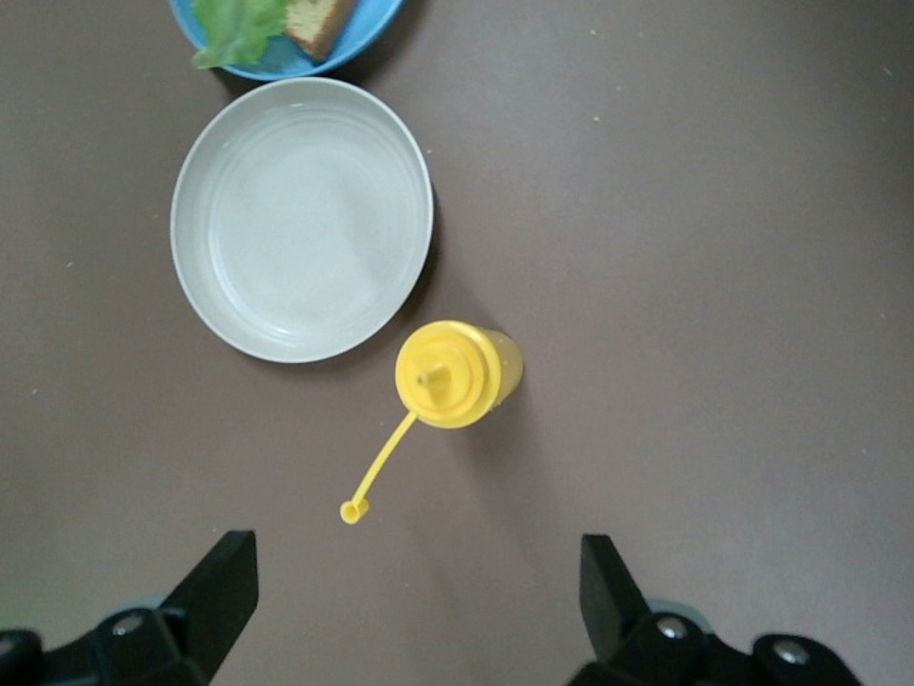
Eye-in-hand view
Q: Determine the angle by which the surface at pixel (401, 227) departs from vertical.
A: ~74°.
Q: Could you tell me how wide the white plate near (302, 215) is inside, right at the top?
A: ~7 in.
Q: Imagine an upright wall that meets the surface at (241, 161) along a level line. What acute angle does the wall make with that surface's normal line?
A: ~15°.
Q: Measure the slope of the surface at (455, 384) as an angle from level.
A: ~7°.
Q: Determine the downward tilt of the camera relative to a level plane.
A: ~77°.
